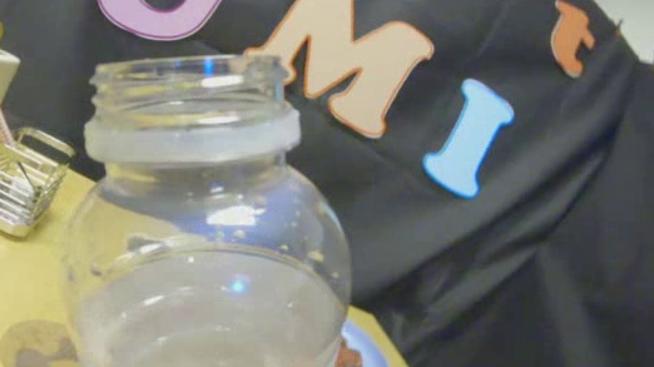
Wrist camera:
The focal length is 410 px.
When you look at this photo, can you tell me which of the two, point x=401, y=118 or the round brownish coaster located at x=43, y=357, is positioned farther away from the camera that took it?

Between point x=401, y=118 and the round brownish coaster located at x=43, y=357, the more distant from the lens is point x=401, y=118.

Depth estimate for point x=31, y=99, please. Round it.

The range from the camera to point x=31, y=99 is 0.69 m.

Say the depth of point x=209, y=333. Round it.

Point x=209, y=333 is at a depth of 0.07 m.

